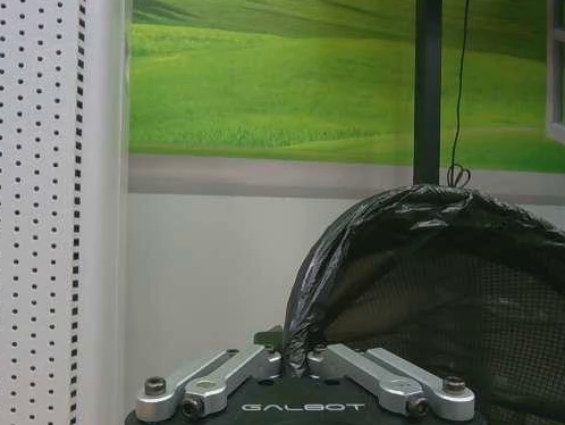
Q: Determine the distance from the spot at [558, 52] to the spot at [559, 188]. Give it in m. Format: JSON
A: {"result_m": 0.357}
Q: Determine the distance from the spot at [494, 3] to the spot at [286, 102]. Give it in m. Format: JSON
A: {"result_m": 0.617}
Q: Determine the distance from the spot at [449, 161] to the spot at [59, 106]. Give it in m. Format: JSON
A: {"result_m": 0.941}
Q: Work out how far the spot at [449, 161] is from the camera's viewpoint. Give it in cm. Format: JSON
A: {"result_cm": 113.1}
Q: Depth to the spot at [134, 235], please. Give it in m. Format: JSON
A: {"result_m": 0.937}
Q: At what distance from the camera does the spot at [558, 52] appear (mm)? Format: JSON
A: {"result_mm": 1221}
